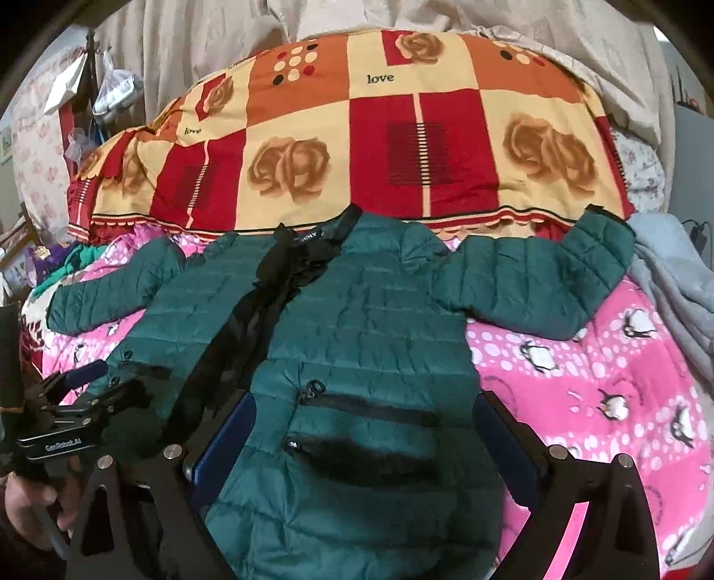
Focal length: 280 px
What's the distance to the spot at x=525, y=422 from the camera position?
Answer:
about 20.7 centimeters
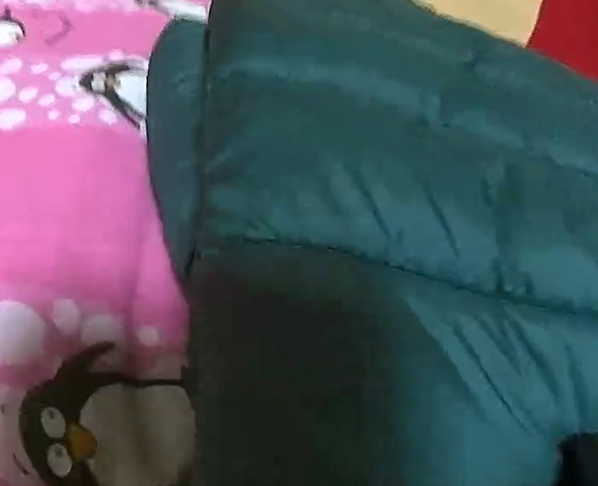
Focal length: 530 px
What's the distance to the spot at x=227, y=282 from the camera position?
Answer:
about 10.8 centimeters
